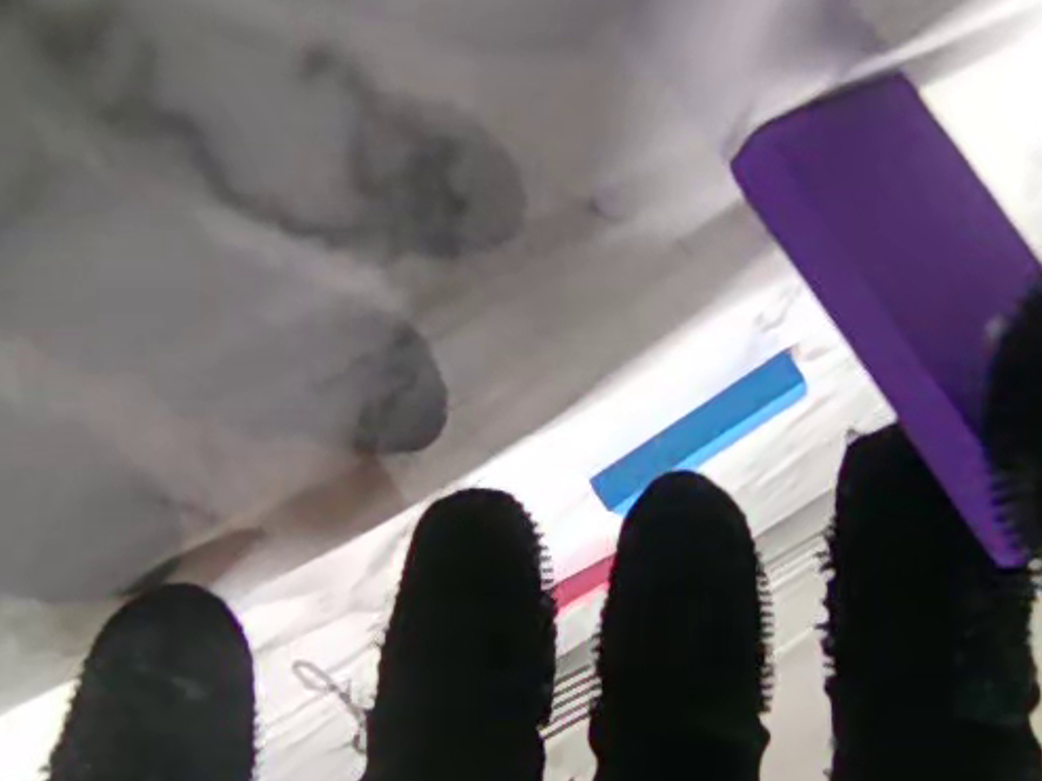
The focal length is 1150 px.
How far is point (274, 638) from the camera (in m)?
0.177
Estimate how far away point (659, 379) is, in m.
0.173
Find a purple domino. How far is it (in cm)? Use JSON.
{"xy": [870, 198], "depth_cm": 9.3}
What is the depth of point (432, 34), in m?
0.063
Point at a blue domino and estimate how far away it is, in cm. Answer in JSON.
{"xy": [767, 388], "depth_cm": 20.9}
